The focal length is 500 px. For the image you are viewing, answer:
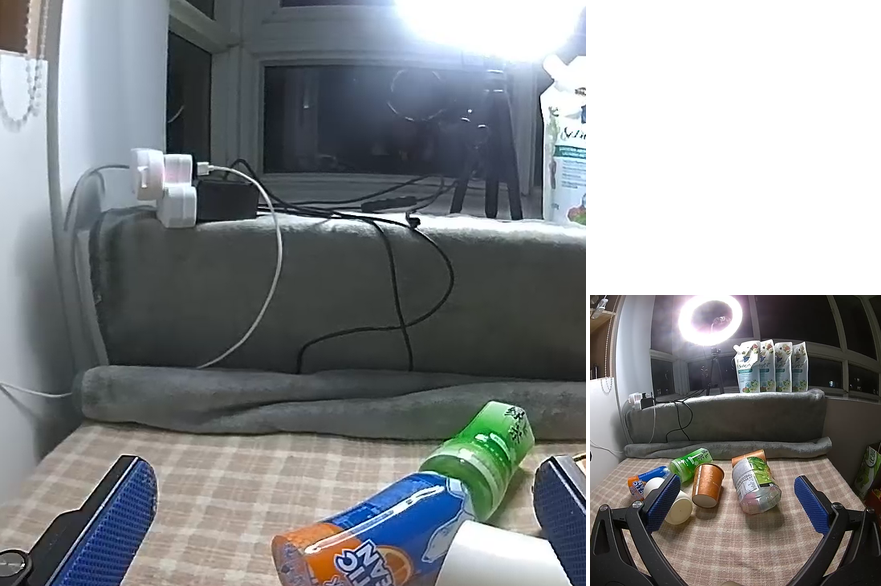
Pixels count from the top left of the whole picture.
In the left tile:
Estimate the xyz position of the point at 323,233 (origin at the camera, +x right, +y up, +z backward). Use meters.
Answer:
(0.028, 0.056, -0.462)

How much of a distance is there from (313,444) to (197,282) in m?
0.196

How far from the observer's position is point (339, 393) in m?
0.467

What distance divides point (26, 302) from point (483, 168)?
1.683 feet

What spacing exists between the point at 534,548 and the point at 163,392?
36.3 centimetres

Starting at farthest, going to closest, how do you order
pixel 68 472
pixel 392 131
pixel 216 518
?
pixel 392 131, pixel 68 472, pixel 216 518

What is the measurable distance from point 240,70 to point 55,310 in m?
0.840

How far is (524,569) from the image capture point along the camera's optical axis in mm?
200

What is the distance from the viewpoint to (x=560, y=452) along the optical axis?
40.2 cm

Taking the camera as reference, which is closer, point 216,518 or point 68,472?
point 216,518

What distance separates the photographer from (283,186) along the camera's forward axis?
4.047ft

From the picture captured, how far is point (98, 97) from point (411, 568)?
0.609m

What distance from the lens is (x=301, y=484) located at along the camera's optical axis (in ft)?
1.271

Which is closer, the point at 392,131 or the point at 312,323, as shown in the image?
the point at 312,323

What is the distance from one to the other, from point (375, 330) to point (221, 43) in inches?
35.56

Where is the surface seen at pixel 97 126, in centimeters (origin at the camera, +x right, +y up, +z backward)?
(-25.2, 21.3, -57.2)

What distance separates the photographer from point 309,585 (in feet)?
0.765

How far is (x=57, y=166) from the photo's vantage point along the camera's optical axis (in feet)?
1.642

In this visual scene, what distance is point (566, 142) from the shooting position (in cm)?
51.6

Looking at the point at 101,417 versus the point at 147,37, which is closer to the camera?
the point at 101,417

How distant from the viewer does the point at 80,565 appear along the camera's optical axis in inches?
2.91

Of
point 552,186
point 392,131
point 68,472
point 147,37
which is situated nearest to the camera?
point 68,472

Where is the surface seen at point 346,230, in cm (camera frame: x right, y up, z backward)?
(4.9, 5.8, -45.9)
